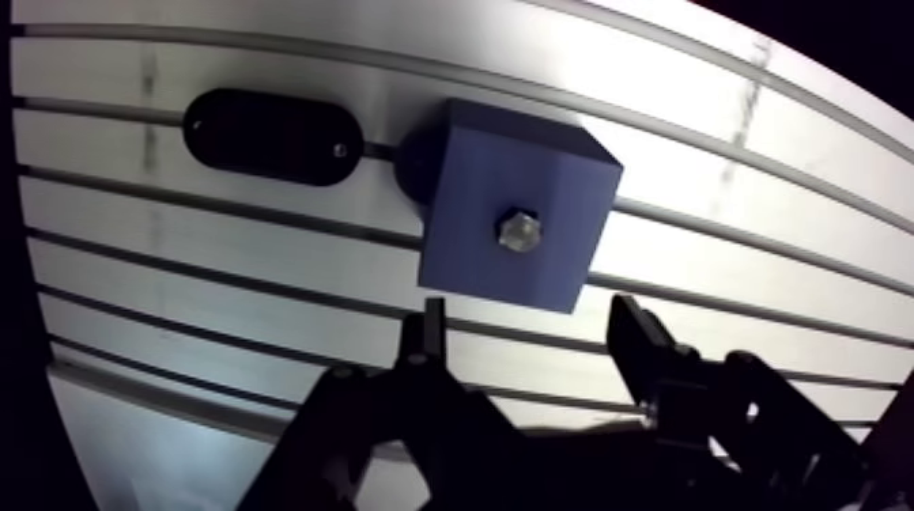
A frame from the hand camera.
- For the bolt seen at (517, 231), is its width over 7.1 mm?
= Yes.
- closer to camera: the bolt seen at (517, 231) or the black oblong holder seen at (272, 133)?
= bolt
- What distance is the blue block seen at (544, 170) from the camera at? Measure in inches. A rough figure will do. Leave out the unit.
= 8
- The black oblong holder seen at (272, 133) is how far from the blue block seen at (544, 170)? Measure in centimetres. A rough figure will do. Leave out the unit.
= 14
